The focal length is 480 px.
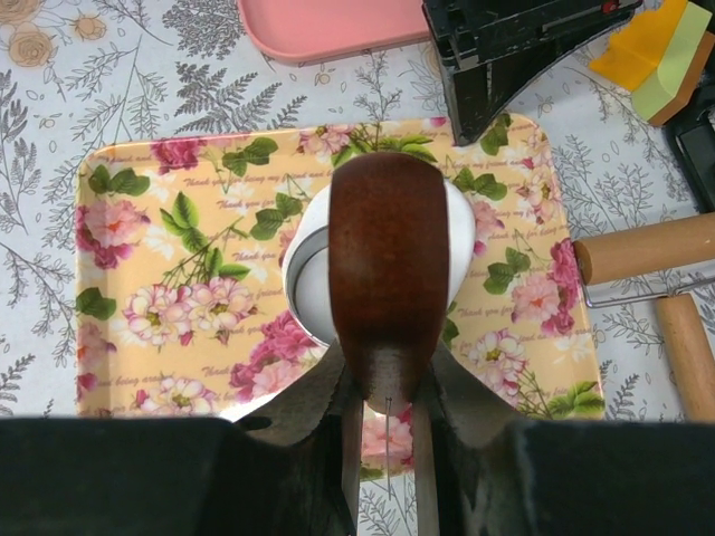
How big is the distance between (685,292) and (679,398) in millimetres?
71

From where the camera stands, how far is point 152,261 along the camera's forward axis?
0.300 meters

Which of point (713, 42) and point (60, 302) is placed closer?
point (60, 302)

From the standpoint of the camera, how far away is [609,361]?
0.298m

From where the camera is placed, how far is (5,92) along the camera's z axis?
1.072 ft

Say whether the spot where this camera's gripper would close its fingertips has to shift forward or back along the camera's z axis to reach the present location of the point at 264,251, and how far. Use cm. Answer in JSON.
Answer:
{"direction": "forward", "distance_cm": 15.4}

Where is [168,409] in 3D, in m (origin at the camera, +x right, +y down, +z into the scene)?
(-0.107, 0.080, 0.281)

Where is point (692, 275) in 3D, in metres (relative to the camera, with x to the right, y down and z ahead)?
(0.229, 0.005, 0.314)

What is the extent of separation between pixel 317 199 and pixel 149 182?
107 millimetres

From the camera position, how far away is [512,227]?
1.022ft

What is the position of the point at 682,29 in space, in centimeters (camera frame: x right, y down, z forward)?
(22.7, -16.7, 32.1)

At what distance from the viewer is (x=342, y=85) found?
0.337 metres

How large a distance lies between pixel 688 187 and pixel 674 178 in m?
0.012

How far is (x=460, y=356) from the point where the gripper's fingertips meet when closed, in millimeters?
157

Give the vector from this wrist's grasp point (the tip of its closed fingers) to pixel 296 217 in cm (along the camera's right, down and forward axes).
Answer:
(-4.7, -5.2, 15.9)

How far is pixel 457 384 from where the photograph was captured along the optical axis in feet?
0.302

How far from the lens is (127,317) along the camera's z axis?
0.959 feet

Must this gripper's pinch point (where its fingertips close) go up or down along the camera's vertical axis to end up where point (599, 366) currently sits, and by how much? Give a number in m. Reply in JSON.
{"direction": "down", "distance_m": 0.043}

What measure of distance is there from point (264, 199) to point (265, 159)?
2.8 centimetres

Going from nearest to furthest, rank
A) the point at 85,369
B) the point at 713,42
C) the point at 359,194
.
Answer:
the point at 359,194 < the point at 85,369 < the point at 713,42

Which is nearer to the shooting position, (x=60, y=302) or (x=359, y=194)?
(x=359, y=194)

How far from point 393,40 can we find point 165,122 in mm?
165

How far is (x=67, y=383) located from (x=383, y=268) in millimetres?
287

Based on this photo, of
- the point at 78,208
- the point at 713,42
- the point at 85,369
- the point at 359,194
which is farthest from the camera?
the point at 713,42

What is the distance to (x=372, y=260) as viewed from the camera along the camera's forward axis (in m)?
0.064

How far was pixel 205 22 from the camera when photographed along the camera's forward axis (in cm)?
34.4

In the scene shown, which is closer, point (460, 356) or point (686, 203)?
point (460, 356)
